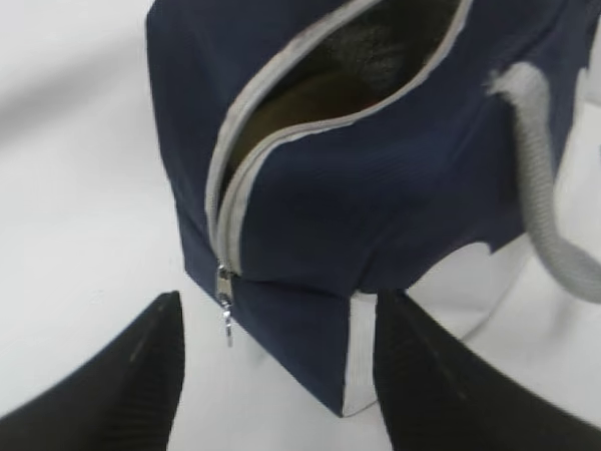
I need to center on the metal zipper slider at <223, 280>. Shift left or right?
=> left
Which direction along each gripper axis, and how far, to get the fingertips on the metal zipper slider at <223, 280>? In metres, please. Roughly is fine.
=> left: 0.02 metres / down: 0.05 metres / forward: 0.10 metres
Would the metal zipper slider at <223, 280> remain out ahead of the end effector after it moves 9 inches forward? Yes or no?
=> no
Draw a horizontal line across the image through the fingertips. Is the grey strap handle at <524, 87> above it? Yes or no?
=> yes
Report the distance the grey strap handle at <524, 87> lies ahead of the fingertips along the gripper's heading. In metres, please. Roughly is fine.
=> ~0.07 metres
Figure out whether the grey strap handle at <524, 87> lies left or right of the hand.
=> right
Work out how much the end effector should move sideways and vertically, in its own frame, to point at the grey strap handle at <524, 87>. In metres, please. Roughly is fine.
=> right: 0.08 metres / up: 0.05 metres
